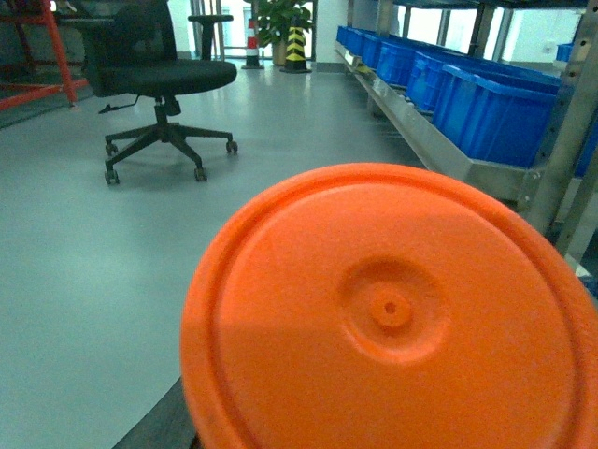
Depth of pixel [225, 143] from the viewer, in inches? 82.3 inches
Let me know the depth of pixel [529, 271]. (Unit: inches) 2.9 inches
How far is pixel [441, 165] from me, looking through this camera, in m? 0.948 meters
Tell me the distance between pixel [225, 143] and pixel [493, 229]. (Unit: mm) 2131 millimeters
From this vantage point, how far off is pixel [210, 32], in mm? 1734 millimeters
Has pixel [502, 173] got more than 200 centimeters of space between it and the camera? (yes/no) no
